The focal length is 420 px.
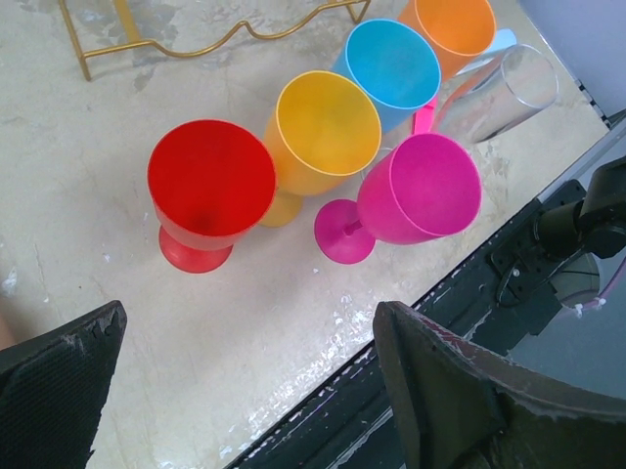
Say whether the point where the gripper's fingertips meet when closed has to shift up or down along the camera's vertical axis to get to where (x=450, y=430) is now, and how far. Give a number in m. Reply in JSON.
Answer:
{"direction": "down", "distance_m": 0.019}

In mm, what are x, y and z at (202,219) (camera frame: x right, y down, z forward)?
(-97, -13, 362)

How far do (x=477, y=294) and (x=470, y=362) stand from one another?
450 mm

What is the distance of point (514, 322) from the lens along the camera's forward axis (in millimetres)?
518

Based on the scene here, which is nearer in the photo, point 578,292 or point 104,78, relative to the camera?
point 104,78

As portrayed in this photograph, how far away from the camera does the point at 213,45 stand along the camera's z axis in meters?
0.461

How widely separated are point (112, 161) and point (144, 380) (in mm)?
216

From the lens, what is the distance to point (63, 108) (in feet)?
1.319

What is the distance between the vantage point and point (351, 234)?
18.57 inches

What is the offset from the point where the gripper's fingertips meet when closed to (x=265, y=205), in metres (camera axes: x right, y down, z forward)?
(-0.013, -0.046, 0.133)

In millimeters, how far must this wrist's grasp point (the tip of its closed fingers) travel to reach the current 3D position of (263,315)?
286

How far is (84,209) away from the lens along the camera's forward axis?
388 mm

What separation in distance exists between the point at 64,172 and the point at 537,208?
570mm

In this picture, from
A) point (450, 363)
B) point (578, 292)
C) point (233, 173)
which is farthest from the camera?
point (578, 292)

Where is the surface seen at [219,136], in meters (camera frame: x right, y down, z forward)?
(-0.066, -0.068, 0.289)

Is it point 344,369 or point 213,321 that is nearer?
point 213,321

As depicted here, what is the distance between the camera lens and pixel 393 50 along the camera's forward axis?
374 mm

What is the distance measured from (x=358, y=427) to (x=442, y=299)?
174mm

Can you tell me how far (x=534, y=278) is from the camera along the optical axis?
0.538 m

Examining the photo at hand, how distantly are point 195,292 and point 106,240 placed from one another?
0.099 meters

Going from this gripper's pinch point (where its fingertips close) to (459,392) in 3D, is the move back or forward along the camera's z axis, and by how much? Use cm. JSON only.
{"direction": "back", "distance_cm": 5.1}

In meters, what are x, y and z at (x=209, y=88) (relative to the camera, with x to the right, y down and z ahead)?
(-0.116, -0.163, 0.461)

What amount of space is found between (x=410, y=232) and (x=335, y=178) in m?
0.072

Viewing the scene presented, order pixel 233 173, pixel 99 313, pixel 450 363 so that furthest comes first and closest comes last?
pixel 233 173 → pixel 99 313 → pixel 450 363

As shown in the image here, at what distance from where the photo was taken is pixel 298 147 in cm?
38.9

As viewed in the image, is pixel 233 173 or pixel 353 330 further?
pixel 353 330

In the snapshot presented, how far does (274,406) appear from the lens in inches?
16.10
